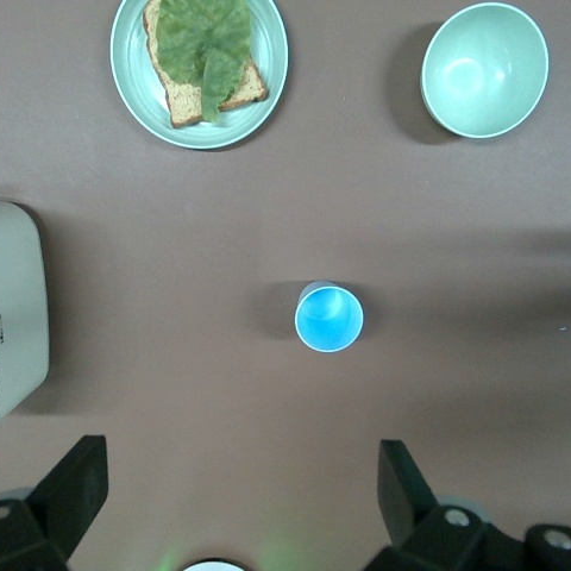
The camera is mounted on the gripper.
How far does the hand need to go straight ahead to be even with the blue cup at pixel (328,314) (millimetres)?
Close to 424 mm.
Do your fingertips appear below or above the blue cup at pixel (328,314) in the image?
In the image, the fingertips are below the blue cup at pixel (328,314).
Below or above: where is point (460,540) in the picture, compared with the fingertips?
In the picture, point (460,540) is below the fingertips.
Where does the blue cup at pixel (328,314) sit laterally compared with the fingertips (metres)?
Should be 0.081 m to the right.
